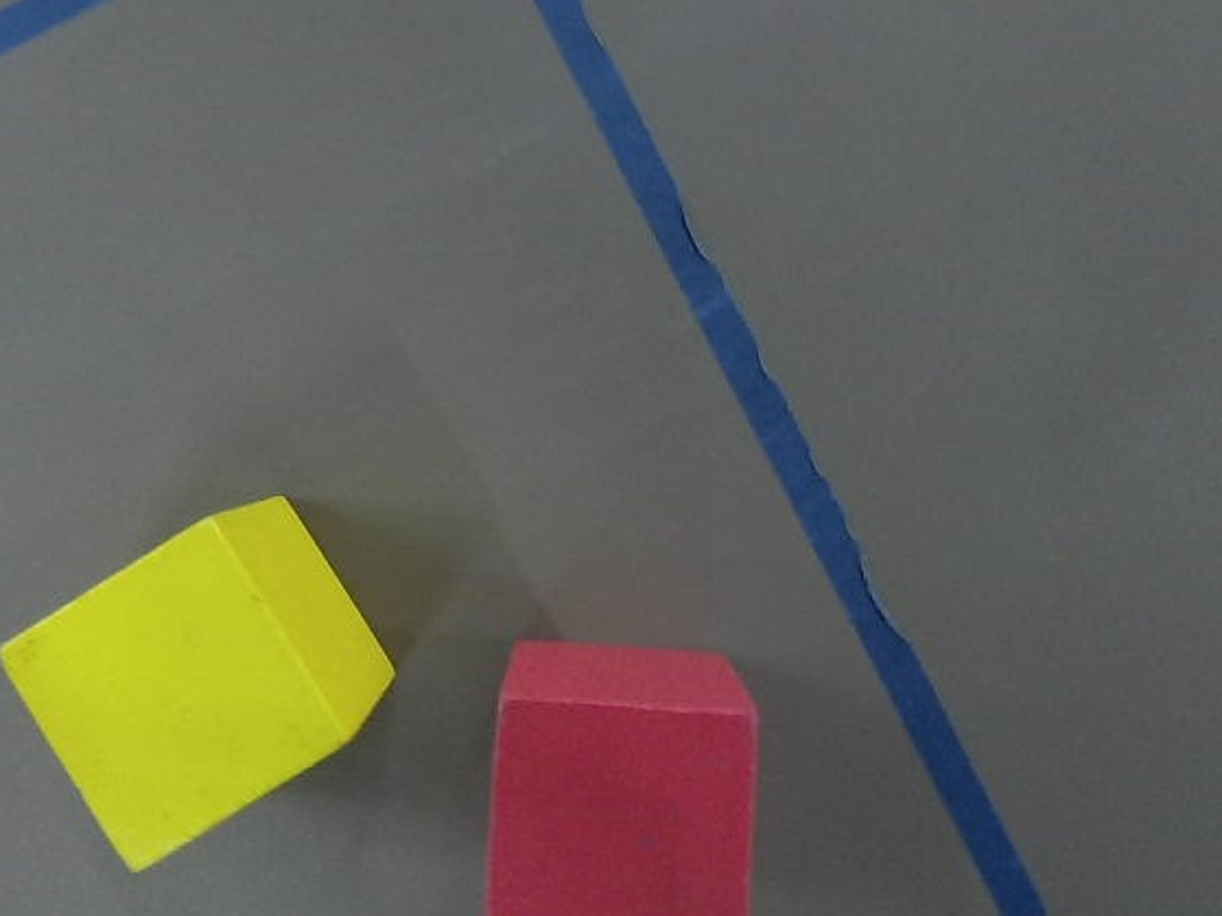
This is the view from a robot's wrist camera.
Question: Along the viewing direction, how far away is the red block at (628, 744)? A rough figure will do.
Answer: Along the camera's viewing axis, the red block at (628, 744) is 7 inches out.

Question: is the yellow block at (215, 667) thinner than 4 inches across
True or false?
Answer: True

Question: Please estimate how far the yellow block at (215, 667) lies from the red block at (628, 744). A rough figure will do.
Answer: The distance of the yellow block at (215, 667) from the red block at (628, 744) is about 3 inches.

